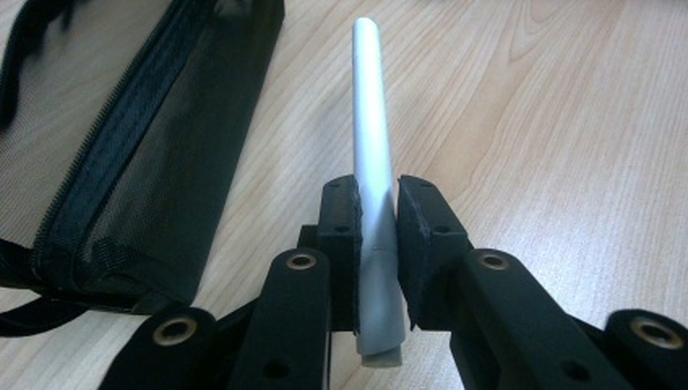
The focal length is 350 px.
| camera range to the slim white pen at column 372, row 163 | 11.9 cm. |
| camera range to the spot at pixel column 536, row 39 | 23.0 cm. |
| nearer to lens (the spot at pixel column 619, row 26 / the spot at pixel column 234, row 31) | The spot at pixel column 234, row 31. |
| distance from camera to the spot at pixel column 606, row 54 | 22.2 cm. |
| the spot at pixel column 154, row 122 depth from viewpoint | 11.7 cm. |
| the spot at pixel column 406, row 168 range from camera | 18.5 cm. |
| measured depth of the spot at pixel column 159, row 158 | 12.0 cm. |
